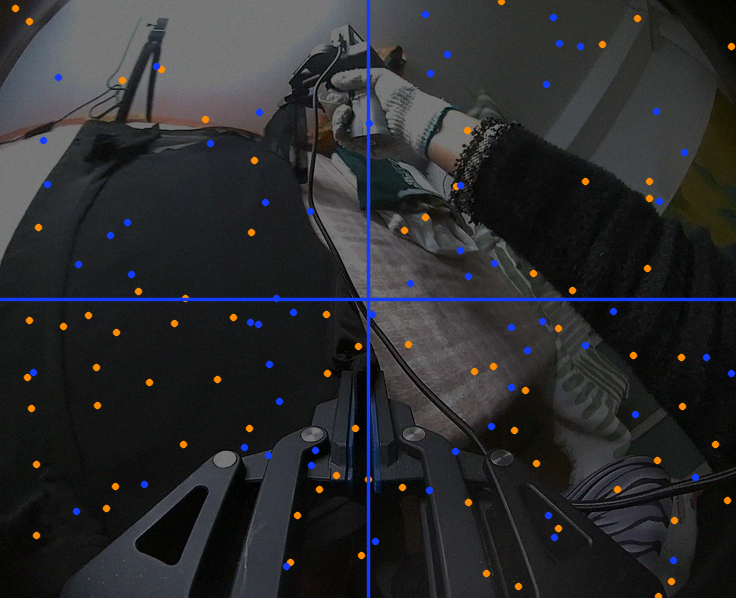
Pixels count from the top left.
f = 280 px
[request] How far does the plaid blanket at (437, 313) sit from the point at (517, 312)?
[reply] Approx. 276 millimetres.
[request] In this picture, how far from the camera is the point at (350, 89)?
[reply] Approx. 231 millimetres.
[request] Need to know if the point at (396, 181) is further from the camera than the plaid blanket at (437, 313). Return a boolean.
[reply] True
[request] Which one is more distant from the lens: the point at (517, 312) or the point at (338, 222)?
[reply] The point at (517, 312).
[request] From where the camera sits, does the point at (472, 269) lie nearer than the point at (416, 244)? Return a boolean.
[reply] False
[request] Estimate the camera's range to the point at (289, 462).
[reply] Approx. 66 millimetres.
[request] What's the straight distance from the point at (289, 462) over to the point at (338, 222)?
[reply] Approx. 314 millimetres.
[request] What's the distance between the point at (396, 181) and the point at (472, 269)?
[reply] Approx. 212 millimetres.
